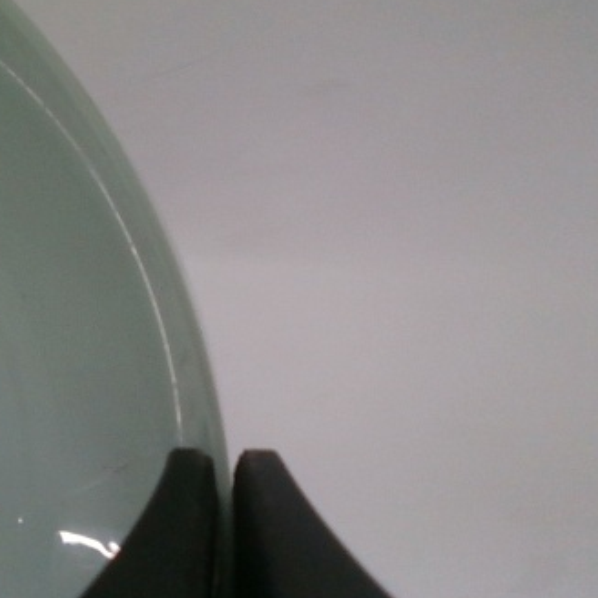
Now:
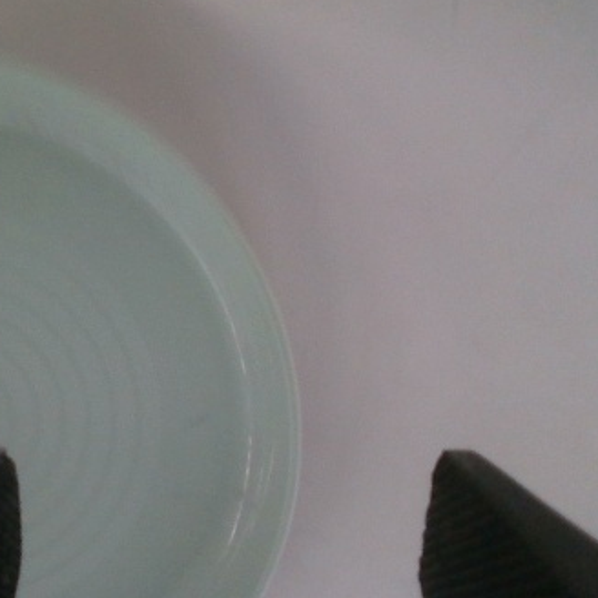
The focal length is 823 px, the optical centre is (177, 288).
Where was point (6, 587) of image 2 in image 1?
on the gripper
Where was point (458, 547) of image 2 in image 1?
on the gripper
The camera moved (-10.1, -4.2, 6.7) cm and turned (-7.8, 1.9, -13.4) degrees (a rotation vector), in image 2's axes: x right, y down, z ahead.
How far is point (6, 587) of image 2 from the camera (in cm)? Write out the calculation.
Match in image 1: it moves with the camera, so can't triangulate
Depth ≈ 11.7 cm
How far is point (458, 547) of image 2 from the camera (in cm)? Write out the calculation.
Match in image 1: it moves with the camera, so can't triangulate
Depth ≈ 10.4 cm
